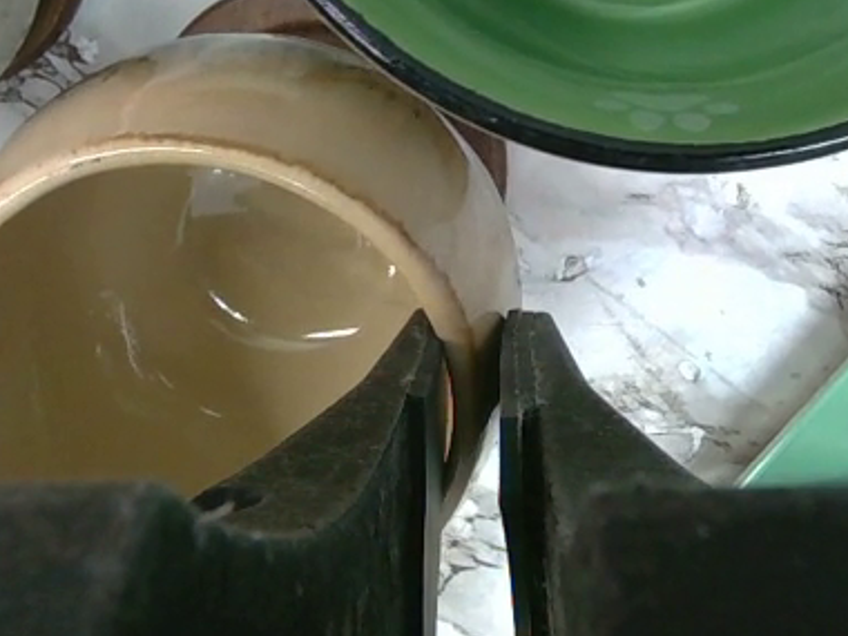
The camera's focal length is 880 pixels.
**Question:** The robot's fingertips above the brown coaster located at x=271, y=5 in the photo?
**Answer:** no

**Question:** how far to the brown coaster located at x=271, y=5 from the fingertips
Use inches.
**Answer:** ~3.9 in

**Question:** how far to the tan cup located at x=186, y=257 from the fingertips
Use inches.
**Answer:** ~2.8 in

